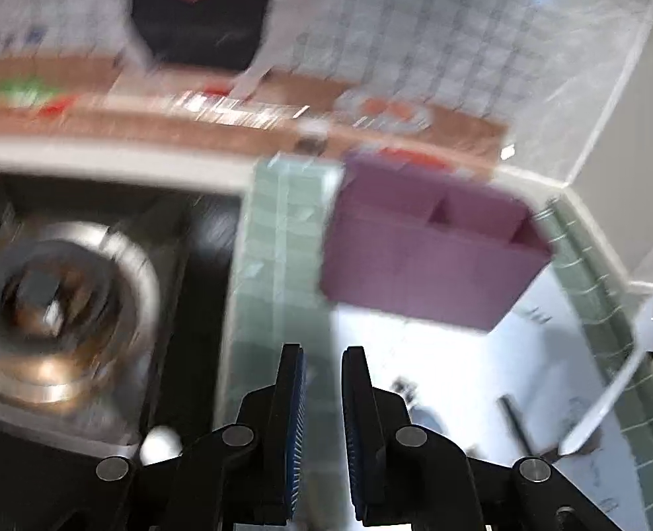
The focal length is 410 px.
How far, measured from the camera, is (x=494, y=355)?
13.99 inches

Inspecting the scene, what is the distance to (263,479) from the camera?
0.070m

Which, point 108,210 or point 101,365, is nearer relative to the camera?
point 101,365

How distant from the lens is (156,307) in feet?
0.974

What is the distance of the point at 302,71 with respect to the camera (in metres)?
0.415

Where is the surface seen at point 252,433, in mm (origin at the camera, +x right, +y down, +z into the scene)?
(-15, 35, 78)

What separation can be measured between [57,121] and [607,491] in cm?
72.6

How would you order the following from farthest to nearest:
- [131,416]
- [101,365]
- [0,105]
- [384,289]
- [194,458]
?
[0,105] → [384,289] → [101,365] → [131,416] → [194,458]

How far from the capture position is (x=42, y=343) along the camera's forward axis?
0.732ft

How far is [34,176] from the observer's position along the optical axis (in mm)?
371

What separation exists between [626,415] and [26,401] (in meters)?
0.546

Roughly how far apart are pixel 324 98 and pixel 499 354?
1.093ft

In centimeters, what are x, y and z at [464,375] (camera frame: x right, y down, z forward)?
(12.0, 9.6, 33.3)

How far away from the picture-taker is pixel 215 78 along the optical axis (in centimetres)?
41.1

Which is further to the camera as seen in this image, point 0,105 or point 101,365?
point 0,105

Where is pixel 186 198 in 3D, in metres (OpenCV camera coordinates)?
(-0.145, -0.069, 0.402)

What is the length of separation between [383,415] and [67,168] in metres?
0.465

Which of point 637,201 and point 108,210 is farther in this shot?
point 637,201

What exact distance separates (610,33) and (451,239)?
395 mm

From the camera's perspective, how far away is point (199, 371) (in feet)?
0.903

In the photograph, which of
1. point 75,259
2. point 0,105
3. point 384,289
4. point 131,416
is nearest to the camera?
point 131,416

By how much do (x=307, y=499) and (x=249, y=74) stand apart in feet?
1.355

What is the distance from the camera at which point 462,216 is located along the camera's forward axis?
362mm
